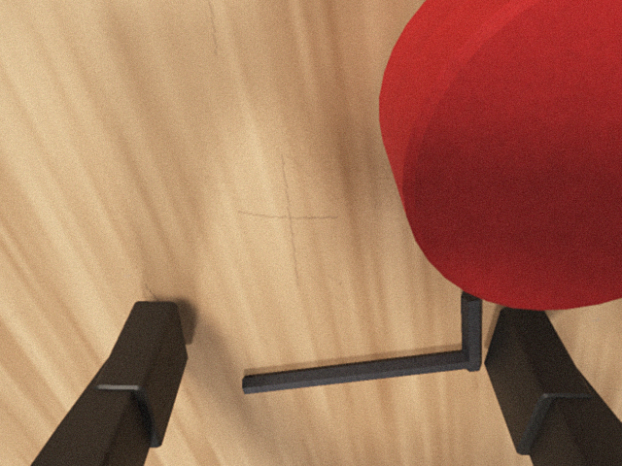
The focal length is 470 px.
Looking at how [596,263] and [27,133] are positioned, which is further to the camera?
[27,133]

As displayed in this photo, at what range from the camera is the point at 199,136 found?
3.59 inches

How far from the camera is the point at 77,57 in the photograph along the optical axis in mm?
84

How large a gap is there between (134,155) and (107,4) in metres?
0.027

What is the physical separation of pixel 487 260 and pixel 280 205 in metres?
0.046

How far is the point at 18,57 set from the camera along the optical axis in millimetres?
84

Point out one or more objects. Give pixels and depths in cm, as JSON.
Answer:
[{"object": "hex key", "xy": [386, 365], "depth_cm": 12.0}, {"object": "cylinder", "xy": [511, 147], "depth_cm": 5.8}]

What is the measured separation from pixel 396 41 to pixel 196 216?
0.053 meters

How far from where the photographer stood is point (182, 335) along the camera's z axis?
11.3cm

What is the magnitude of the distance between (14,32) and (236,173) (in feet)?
0.148

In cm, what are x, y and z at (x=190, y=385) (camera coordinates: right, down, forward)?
(-3.3, 4.2, 12.9)

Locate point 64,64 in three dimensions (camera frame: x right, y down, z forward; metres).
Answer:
(-0.044, -0.030, 0.084)

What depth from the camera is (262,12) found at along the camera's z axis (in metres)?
0.079

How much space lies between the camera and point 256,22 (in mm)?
80

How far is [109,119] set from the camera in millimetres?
90

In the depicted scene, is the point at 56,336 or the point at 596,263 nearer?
the point at 596,263

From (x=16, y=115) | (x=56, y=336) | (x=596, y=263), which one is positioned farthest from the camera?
(x=56, y=336)

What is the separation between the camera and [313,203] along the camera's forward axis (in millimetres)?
99
